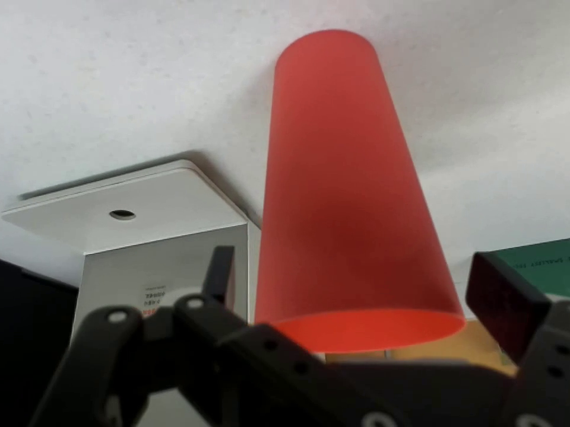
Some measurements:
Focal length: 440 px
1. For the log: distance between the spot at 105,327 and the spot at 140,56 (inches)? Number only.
7.0
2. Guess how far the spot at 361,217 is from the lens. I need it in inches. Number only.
6.2
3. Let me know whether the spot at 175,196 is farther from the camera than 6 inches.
yep
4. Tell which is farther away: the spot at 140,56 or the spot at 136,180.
spot at 136,180
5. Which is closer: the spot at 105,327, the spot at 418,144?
spot at 105,327
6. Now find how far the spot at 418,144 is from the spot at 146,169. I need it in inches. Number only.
8.1
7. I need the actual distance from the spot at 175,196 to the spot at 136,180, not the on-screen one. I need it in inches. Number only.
1.4
